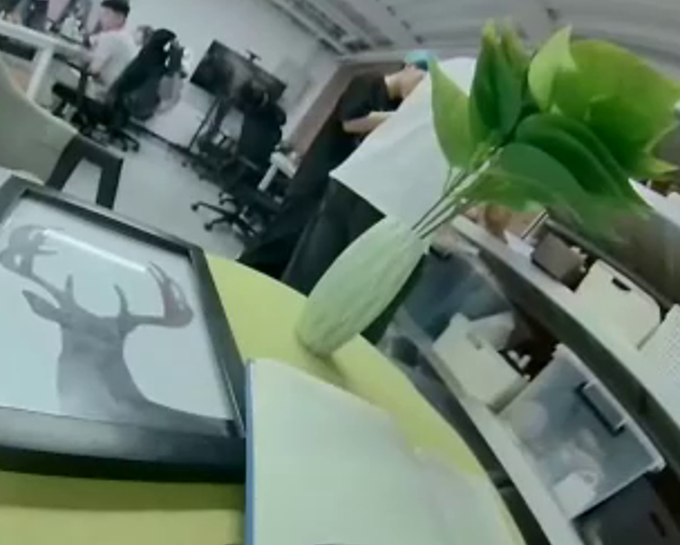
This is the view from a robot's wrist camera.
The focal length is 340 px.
> Report the depth value at the notebook at pixel [318, 463]. I need it in centimetres. Answer in a sentence.
The camera is 13.9 cm from the notebook at pixel [318, 463].
> Please tell me the depth of the spot at [479, 182] as seen from the camera. I need it in centimetres. Tell me briefly.
24.4 cm from the camera.
> For this photo, is the spot at [323, 97] or the spot at [571, 304] closer to the camera? Answer in a sentence.
The spot at [571, 304] is nearer the lens.
